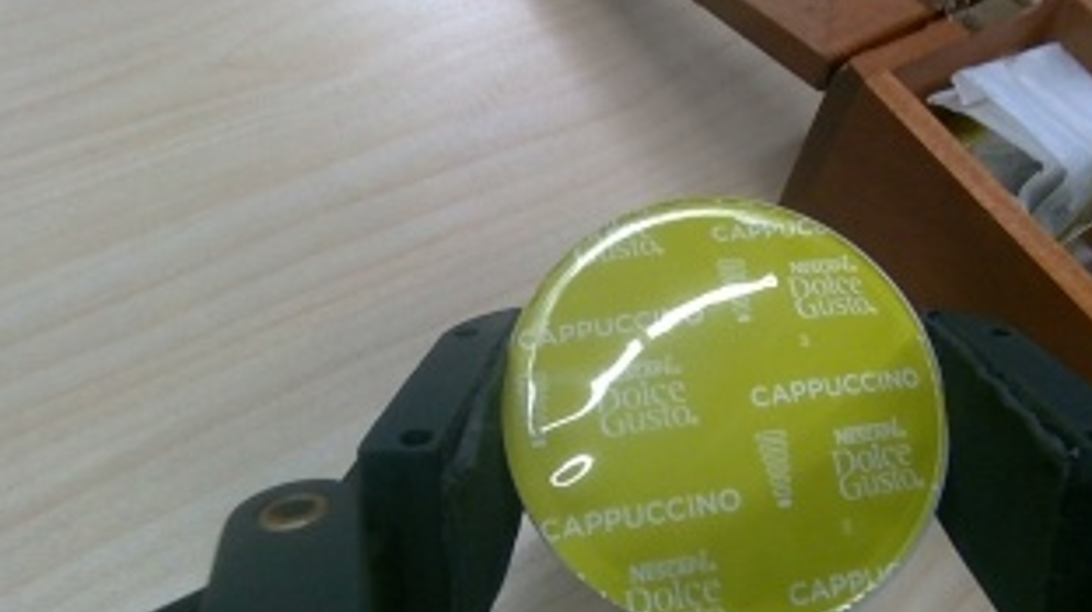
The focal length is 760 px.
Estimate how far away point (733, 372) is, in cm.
8.4
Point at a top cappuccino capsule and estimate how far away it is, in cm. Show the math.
Position in the image: (726, 396)
Edge pixels: (505, 419), (943, 419)
Span in pixels = 943 - 505 = 438 px
True span ≈ 4.8 cm
Distance = focal length * true span / span in pixels = 760 * 4.8 / 438 = 8.3 cm
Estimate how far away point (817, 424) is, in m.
0.083
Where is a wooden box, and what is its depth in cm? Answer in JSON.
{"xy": [890, 183], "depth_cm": 15.0}
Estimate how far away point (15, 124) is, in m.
0.172
